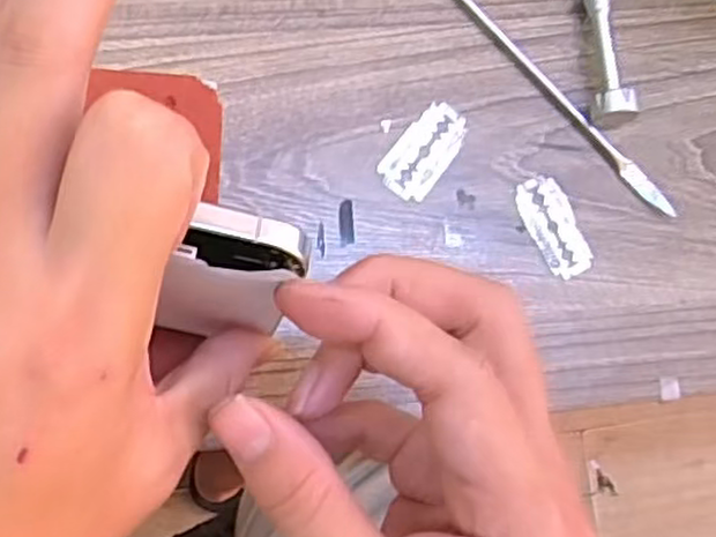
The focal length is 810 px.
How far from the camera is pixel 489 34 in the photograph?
0.351 metres

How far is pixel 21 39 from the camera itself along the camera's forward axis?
0.155 m

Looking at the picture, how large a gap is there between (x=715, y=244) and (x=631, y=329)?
0.053 meters

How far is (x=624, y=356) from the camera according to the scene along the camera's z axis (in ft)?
1.130

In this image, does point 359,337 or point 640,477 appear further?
point 640,477

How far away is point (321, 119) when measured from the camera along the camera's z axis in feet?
1.085

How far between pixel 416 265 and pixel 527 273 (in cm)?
12.8

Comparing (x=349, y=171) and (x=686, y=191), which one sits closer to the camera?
(x=349, y=171)

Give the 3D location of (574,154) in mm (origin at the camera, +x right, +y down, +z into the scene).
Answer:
(88, -47, 353)

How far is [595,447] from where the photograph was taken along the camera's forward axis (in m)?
1.135

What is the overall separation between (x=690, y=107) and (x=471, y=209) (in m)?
0.108

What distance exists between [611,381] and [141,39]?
233 millimetres

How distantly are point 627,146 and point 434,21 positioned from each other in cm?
9.7

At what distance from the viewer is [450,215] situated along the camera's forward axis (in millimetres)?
336

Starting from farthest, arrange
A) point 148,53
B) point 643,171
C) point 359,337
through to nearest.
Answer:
point 643,171 > point 148,53 > point 359,337

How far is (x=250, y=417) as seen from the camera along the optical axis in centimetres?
21.4

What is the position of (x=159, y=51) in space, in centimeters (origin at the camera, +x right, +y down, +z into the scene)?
(-7.8, -8.5, 31.9)

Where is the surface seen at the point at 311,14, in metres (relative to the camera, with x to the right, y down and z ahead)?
(-0.020, -0.103, 0.337)

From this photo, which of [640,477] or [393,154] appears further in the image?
[640,477]

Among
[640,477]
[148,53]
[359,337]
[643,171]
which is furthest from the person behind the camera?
[640,477]

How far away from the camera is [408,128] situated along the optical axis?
1.110ft

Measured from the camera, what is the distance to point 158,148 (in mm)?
153

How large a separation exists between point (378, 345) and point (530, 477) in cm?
4.9
